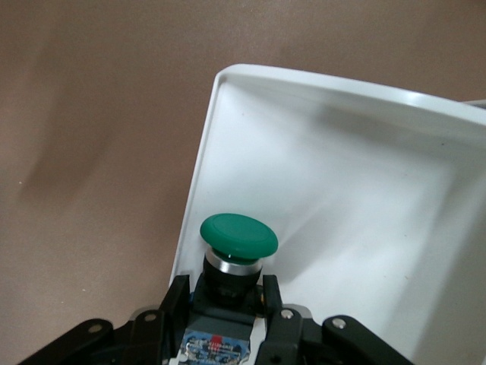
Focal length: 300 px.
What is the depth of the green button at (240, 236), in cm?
15.0
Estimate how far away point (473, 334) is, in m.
0.159
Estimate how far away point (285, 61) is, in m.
0.222
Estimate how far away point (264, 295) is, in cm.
13.9
